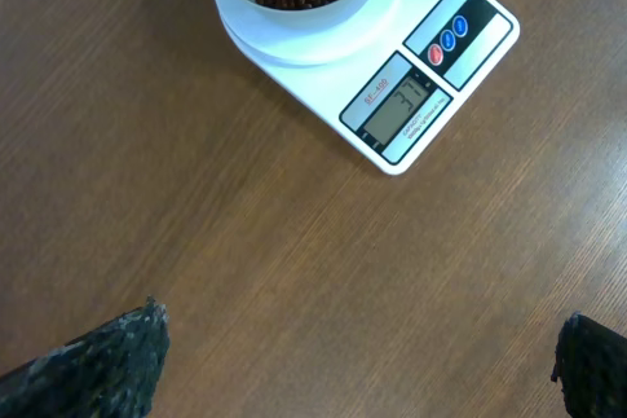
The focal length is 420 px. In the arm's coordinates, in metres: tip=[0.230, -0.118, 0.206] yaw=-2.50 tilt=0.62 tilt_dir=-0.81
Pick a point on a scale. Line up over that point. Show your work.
Scale: pixel (382, 57)
Spot straight below the gripper: (392, 279)
Offset right in the image ~ -0.007 m
Offset up in the image ~ 0.161 m
Image right, in the arm's axes = (cos(yaw), sin(yaw)) = (cos(-2.50), sin(-2.50)) = (-0.801, -0.598)
Image up, in the arm's axes = (-sin(yaw), cos(yaw)) = (0.598, -0.801)
Move = offset right * image right + offset up * image up = -0.007 * (-0.801, -0.598) + 0.161 * (0.598, -0.801) = (0.102, -0.125) m
Goal = tip + move = (0.230, -0.118) + (0.102, -0.125) = (0.332, -0.243) m
Length of the move = sqrt(0.102**2 + (-0.125)**2) = 0.161 m
Lined up to begin with (within 0.02 m)? 0.161 >= 0.02, so no
